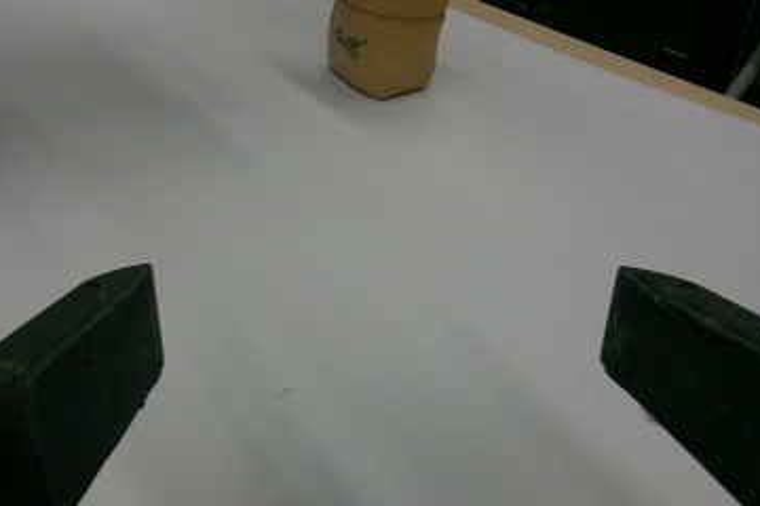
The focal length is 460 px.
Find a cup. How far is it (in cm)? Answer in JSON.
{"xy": [385, 43], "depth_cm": 30.0}
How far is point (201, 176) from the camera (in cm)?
26.1
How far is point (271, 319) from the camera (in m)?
0.195
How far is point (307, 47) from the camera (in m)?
0.390
